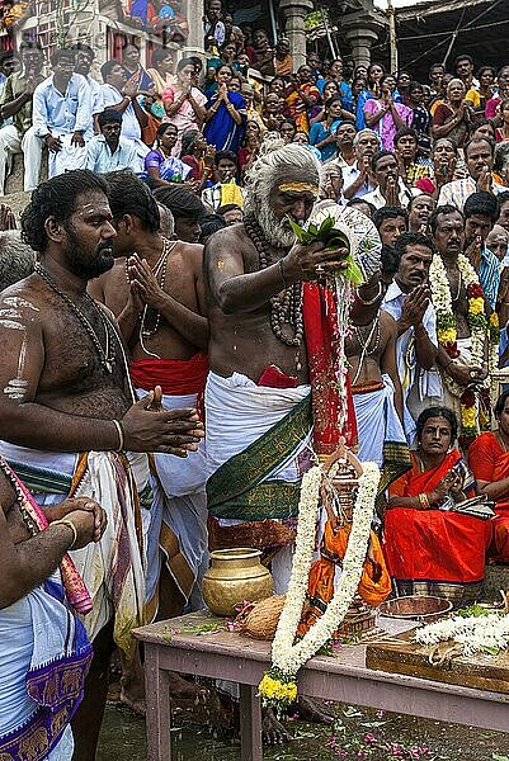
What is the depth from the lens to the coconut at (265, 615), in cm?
324.8
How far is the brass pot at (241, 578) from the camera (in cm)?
349.8
